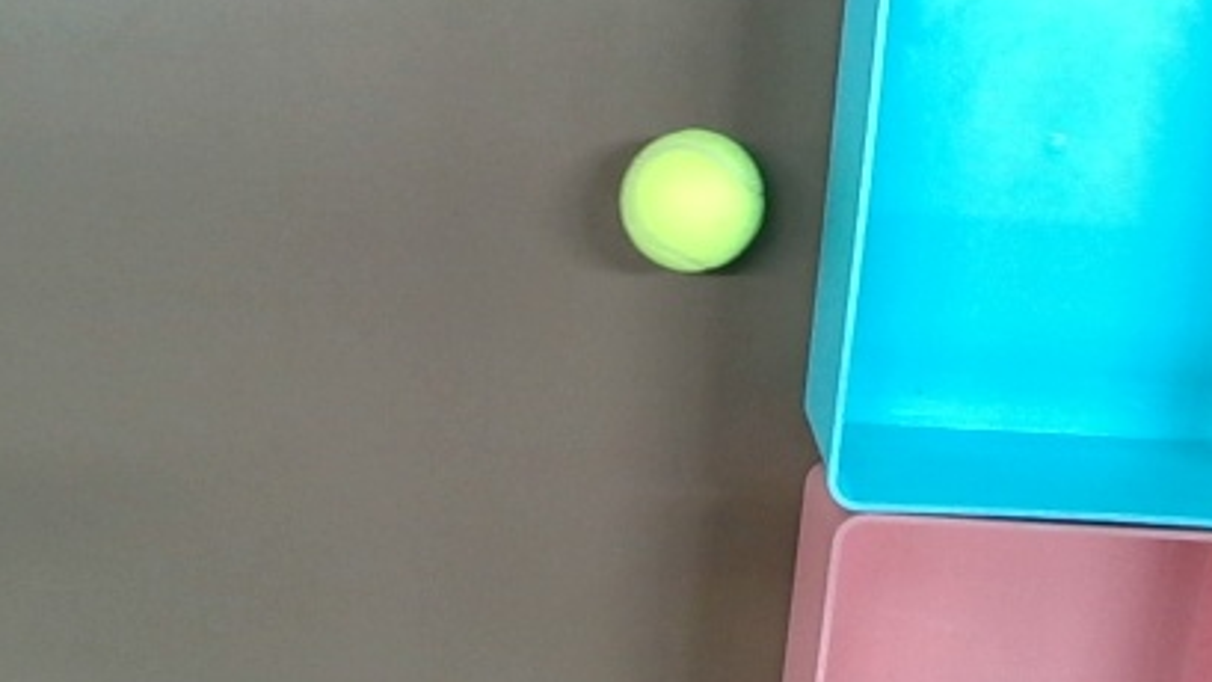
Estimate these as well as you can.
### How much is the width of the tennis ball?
About 6.7 centimeters.

